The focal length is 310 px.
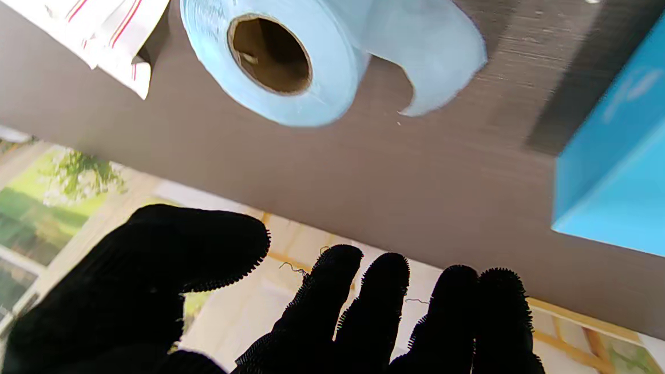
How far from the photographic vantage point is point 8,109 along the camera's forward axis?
57.9 cm

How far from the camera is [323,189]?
0.378 meters

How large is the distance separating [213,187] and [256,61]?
0.391m

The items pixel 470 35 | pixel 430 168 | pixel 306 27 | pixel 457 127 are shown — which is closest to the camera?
pixel 306 27

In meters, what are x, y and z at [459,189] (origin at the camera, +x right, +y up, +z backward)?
(0.112, -0.003, -0.281)

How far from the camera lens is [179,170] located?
1.669 ft

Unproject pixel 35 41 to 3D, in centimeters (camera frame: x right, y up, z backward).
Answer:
(-32.4, 15.9, -33.3)

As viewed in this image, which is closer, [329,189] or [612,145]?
[612,145]

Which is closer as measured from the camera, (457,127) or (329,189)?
(457,127)

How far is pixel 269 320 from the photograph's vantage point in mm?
385

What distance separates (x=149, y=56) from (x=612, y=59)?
329 millimetres

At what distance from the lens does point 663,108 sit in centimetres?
11.9

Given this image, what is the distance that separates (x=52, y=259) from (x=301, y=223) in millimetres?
408

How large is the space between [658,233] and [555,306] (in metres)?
0.296

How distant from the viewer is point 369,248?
1.498ft

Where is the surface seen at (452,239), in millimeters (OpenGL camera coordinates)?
(139, -62, -364)

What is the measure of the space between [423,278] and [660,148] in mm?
328

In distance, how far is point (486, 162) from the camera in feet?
0.791

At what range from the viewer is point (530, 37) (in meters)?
0.159

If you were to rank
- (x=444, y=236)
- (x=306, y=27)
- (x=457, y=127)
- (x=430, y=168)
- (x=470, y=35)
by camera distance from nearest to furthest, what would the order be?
(x=306, y=27)
(x=470, y=35)
(x=457, y=127)
(x=430, y=168)
(x=444, y=236)

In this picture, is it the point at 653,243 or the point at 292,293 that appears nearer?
the point at 653,243

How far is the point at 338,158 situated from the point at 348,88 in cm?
16.3

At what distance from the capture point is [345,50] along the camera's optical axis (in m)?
0.130
